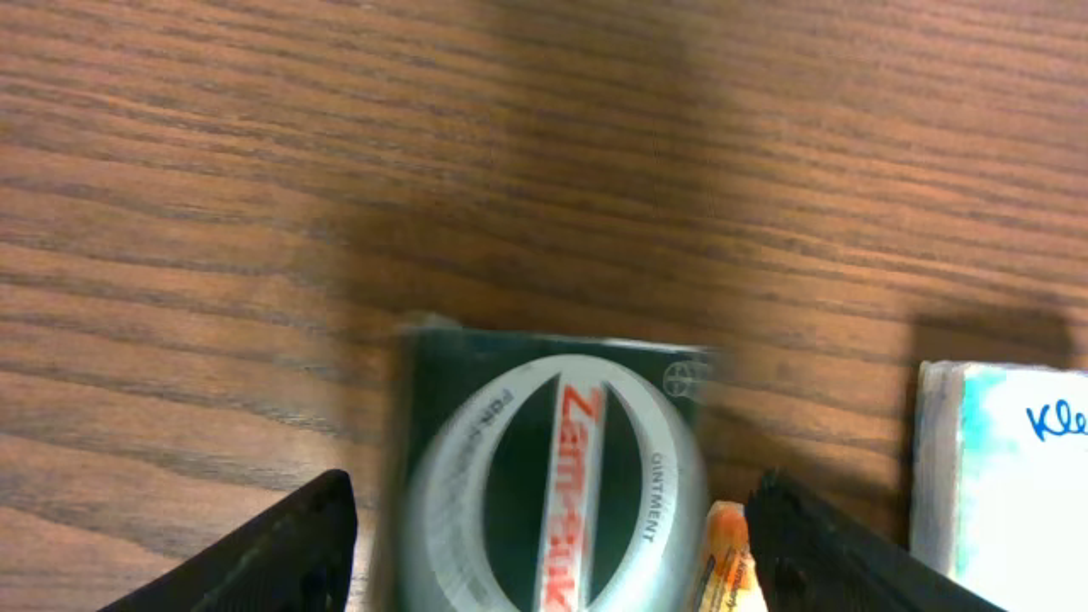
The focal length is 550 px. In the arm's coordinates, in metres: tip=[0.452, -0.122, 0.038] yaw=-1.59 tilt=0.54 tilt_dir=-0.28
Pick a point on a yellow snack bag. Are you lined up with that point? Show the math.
Yellow snack bag: at (726, 585)
Spot straight below the gripper: (534, 488)
Offset right in the picture ≈ 0.043 m
Offset up in the picture ≈ -0.024 m
Picture right, in the arm's axes = (cos(yaw), sin(yaw)) = (cos(-1.59), sin(-1.59)) = (-0.019, -1.000)
Picture up, in the arm's axes = (-sin(yaw), cos(yaw)) = (1.000, -0.019)
Move = offset right × picture right + offset up × picture up = 0.043 × (-0.019, -1.000) + (-0.024) × (1.000, -0.019) = (-0.025, -0.043) m
New position = tip + move = (0.452, -0.122) + (-0.025, -0.043) = (0.427, -0.165) m
Length of the move = √((-0.025)² + (-0.043)²) = 0.050 m
Lined up (within 0.02 m)? 0.050 ≥ 0.02, so no
